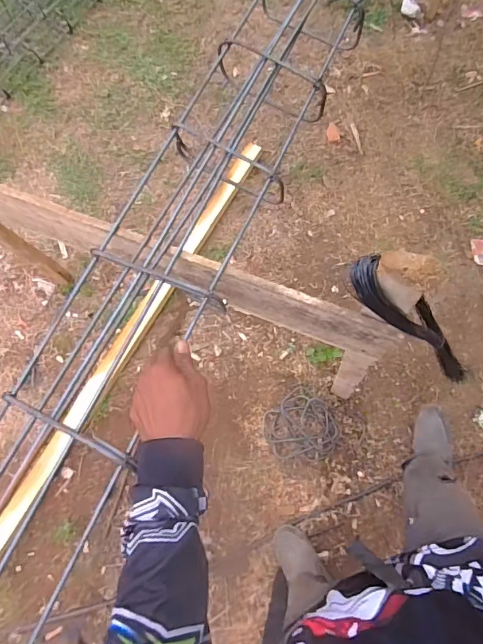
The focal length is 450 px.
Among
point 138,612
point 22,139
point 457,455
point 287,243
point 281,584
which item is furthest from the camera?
point 22,139

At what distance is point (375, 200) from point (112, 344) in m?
1.00

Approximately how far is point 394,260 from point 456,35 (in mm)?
1772

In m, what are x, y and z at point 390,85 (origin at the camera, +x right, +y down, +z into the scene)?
(0.587, -0.924, 1.654)

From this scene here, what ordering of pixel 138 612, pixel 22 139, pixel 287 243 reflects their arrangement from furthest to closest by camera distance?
pixel 22 139
pixel 287 243
pixel 138 612

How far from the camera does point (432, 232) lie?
1.46 m

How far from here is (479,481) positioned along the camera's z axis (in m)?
1.26

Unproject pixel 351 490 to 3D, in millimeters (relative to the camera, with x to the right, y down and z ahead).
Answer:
(323, 484, 1294)

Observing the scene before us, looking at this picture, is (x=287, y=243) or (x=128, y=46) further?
(x=128, y=46)

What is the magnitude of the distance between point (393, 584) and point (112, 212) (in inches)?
58.27

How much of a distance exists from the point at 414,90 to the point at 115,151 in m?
1.17

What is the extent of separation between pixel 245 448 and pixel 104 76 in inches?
58.35

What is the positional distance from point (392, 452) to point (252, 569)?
505mm

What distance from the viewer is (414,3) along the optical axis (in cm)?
165.6

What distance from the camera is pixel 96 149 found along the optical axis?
164.6 cm

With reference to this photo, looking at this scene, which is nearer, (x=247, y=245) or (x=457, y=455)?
(x=457, y=455)

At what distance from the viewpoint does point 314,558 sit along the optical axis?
1.26 m

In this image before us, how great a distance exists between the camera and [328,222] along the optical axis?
1.50m

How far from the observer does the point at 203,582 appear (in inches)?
16.05

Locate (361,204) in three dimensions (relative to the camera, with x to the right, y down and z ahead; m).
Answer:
(0.423, -0.413, 1.516)

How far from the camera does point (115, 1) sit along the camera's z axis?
1.78m

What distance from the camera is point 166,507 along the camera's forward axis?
0.40m

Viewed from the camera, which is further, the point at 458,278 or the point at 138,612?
the point at 458,278
